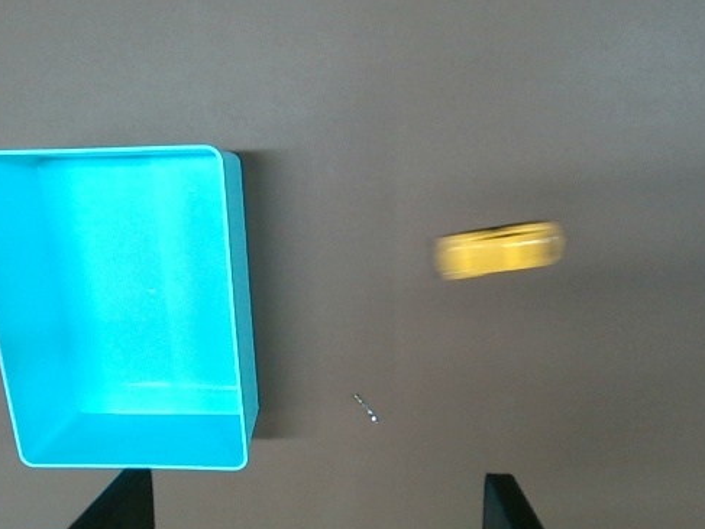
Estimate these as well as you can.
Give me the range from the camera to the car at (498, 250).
55.2 cm
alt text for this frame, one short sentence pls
Wrist camera view of a grey surface with a blue bin on the left and a blurry yellow object on the right.
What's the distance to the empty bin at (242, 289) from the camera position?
53.7 cm
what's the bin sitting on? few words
a plain grey surface
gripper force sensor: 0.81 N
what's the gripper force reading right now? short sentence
The gripper force sensor reads 0.81 N.
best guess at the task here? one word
Sorting
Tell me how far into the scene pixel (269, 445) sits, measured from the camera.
61.3 cm
